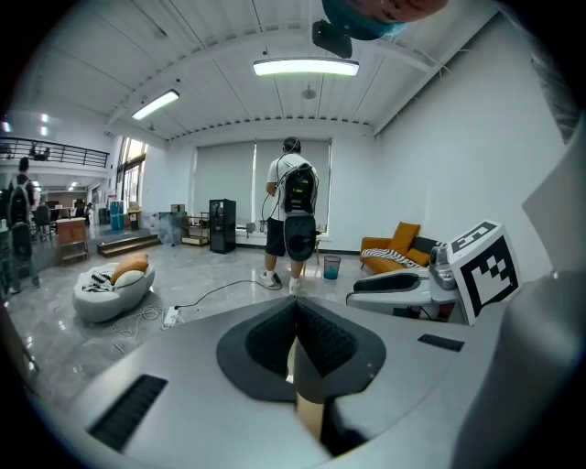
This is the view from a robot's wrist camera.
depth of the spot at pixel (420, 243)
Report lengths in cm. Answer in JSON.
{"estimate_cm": 141.4}
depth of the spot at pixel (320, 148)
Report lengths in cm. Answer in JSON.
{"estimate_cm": 288.3}
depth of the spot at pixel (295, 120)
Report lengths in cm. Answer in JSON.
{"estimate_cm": 255.1}
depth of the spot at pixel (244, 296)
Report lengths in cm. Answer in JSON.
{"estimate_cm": 129.5}
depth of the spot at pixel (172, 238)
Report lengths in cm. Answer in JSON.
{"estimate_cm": 269.0}
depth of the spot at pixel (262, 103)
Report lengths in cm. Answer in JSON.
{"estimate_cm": 206.0}
